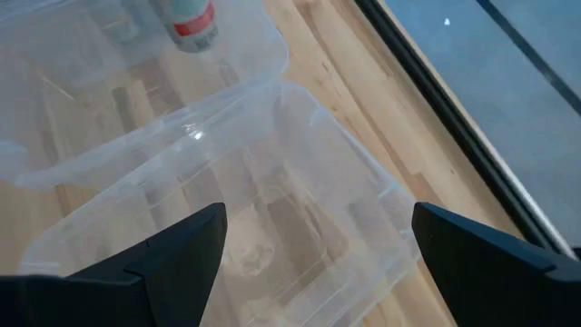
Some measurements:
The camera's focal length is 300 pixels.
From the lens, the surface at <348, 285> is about 35 cm away.
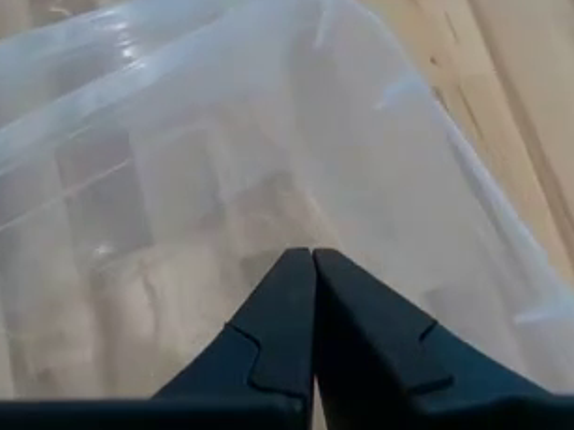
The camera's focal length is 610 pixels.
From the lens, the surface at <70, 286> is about 33 cm away.
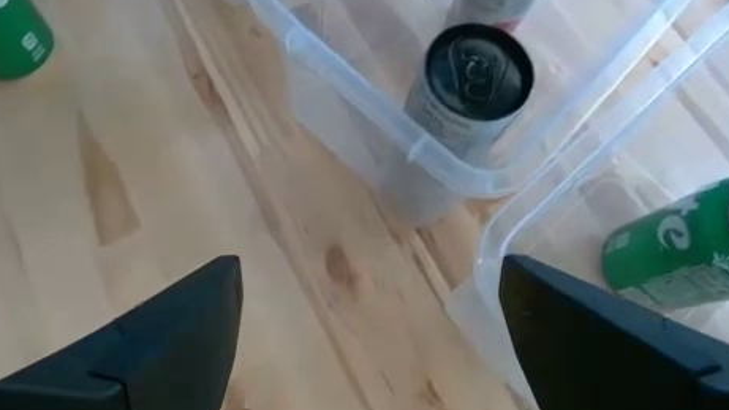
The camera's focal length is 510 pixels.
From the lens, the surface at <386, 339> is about 36 cm away.
